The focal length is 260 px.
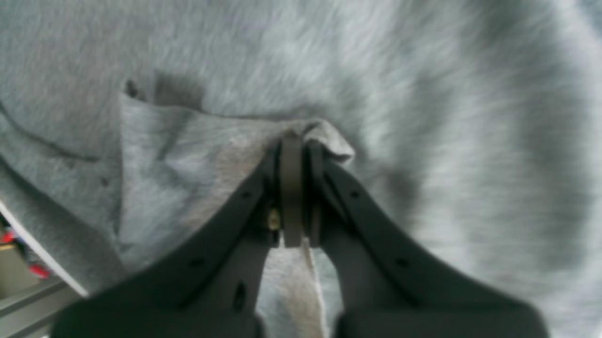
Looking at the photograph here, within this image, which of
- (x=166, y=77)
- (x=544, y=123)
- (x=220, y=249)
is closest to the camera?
(x=220, y=249)

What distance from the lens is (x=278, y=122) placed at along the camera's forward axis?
0.455ft

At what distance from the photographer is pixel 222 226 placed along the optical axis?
0.070 m

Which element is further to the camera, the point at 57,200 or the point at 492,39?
the point at 57,200

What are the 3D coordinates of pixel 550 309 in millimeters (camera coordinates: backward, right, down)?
(-123, 121, 68)

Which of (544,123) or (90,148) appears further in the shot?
(90,148)

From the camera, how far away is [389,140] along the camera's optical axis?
0.128 metres

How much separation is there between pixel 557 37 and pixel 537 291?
0.116 m

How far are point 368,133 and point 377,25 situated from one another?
0.168 feet

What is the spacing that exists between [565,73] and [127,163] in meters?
0.215

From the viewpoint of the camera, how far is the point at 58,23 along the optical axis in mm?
177

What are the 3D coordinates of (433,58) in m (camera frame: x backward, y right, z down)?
(-0.119, 0.061, -0.051)

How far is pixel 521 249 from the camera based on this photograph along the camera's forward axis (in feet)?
0.399

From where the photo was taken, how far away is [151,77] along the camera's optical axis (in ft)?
0.528

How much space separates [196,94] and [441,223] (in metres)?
0.152

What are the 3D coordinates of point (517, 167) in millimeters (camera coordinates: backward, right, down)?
(-117, 99, -1)

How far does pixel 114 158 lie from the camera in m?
0.172

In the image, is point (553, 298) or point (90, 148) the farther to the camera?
point (90, 148)

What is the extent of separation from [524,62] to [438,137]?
1.79 inches

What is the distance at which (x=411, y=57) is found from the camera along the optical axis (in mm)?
121

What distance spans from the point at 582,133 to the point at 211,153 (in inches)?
6.63

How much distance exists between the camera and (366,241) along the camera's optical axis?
0.212 feet

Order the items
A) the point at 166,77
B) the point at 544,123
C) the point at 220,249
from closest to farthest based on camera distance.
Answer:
1. the point at 220,249
2. the point at 544,123
3. the point at 166,77
